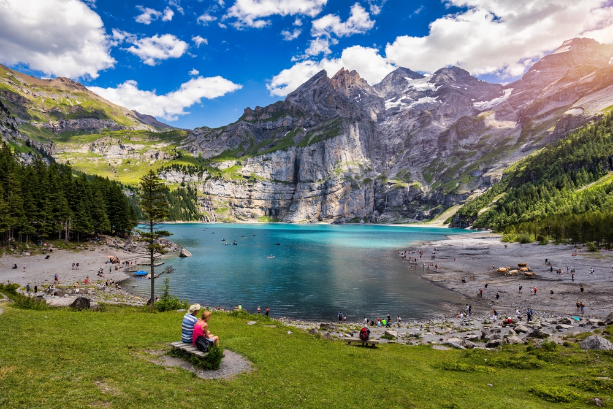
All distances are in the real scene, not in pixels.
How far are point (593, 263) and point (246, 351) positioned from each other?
263 ft

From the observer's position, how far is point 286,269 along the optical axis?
7262 centimetres

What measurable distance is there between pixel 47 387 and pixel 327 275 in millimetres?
59209

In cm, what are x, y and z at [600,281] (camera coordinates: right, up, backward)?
(5061, -1319, -5056)

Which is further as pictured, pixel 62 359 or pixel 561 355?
pixel 561 355

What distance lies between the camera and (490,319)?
38500 millimetres

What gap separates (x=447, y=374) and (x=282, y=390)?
34.8 ft

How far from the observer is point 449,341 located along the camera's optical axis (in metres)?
26.8

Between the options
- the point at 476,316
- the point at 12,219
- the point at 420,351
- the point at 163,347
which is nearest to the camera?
the point at 163,347

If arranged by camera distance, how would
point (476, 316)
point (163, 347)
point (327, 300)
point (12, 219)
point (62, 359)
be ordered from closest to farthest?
point (62, 359) → point (163, 347) → point (476, 316) → point (327, 300) → point (12, 219)

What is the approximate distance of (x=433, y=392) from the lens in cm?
1352

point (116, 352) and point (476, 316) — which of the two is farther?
point (476, 316)

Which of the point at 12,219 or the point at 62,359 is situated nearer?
the point at 62,359

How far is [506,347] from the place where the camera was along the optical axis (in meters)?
22.4

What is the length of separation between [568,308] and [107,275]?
78.7 metres

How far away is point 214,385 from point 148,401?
2557 mm

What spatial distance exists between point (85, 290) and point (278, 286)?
30881 millimetres

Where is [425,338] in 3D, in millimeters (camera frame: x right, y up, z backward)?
(12130, -13596, -29875)

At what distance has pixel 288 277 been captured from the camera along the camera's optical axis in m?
64.2

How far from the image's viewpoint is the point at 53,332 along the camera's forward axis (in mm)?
14266

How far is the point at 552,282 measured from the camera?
54000 mm

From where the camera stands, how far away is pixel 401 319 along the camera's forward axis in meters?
40.0

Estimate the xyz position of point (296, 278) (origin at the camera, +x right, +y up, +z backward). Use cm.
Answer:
(-205, -1600, -6334)
